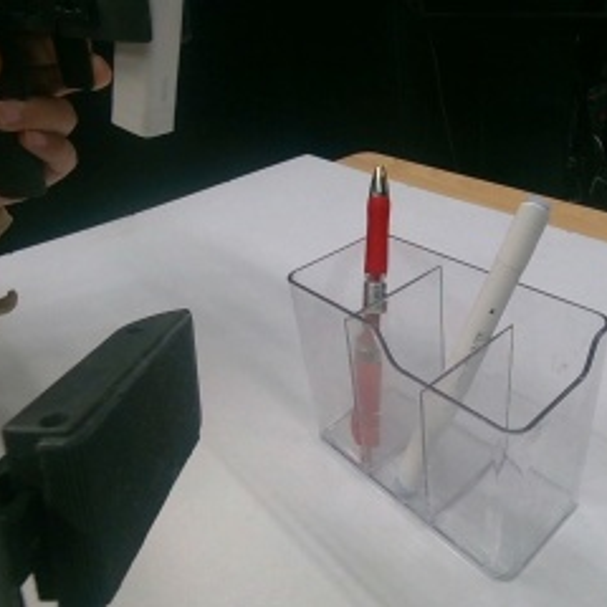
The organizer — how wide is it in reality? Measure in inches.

~5.2 in.

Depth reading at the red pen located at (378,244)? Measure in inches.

~10.6 in.

